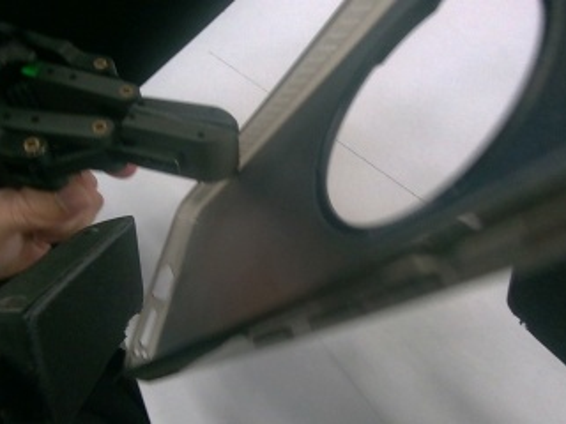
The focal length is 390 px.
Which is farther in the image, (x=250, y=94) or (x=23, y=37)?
(x=250, y=94)

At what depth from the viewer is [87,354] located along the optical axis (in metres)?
0.070

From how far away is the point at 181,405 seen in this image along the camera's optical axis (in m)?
0.221

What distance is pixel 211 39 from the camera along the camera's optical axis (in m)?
0.416

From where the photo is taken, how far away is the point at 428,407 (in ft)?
0.537

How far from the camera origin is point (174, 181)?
32.8 cm

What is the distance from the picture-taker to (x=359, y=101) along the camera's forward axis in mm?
270

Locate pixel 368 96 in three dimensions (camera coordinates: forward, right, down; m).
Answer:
(0.269, 0.060, -0.081)

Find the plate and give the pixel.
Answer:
(267,239)

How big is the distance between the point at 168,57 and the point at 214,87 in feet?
0.399

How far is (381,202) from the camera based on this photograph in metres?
0.223

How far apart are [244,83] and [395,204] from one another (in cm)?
19.7

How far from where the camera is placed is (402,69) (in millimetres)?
266

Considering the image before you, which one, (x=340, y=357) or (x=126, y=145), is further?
(x=340, y=357)

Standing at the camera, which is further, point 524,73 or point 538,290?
point 524,73

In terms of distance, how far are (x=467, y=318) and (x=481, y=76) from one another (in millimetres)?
149

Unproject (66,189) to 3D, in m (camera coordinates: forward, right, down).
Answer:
(0.152, -0.086, -0.009)

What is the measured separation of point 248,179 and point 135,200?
0.229 m
